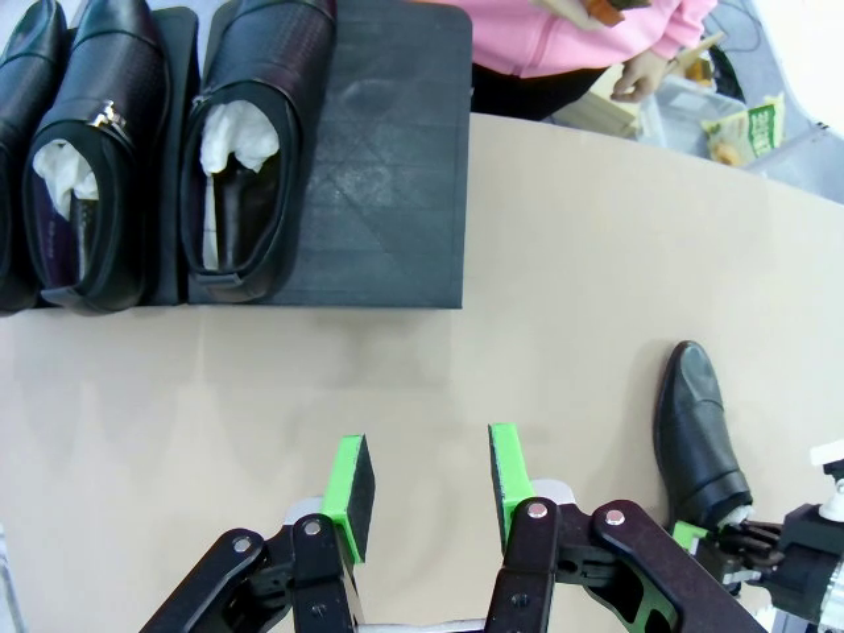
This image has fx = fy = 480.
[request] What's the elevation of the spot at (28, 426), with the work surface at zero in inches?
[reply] 0.0
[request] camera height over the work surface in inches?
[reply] 16.5
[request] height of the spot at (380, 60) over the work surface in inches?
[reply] 4.2
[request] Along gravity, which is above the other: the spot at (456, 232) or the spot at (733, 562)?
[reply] spot at (733, 562)
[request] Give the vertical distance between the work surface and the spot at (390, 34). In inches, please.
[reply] 4.5
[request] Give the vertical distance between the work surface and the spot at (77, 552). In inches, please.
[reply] 0.0
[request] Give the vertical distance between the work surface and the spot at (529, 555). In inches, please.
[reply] 13.0
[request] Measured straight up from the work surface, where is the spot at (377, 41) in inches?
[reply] 4.4
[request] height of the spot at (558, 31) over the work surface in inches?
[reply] 0.6
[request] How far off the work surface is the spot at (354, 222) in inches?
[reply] 2.9
